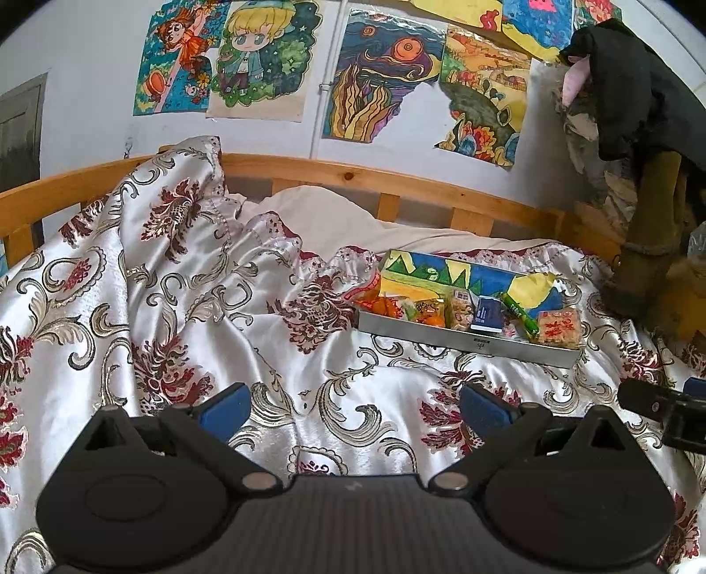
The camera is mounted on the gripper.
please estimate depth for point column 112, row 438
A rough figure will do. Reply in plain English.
The z-distance from the camera to point column 112, row 438 is 7cm.
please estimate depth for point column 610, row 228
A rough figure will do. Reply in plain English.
The z-distance from the camera to point column 610, row 228 is 62cm.
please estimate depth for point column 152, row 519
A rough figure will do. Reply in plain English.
The z-distance from the camera to point column 152, row 519 is 4cm.
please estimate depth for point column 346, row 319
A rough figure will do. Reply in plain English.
The z-distance from the camera to point column 346, row 319 is 47cm.
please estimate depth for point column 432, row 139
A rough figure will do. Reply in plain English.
The z-distance from the camera to point column 432, row 139 is 75cm.
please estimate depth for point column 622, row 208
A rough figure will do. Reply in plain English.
The z-distance from the camera to point column 622, row 208 is 53cm.
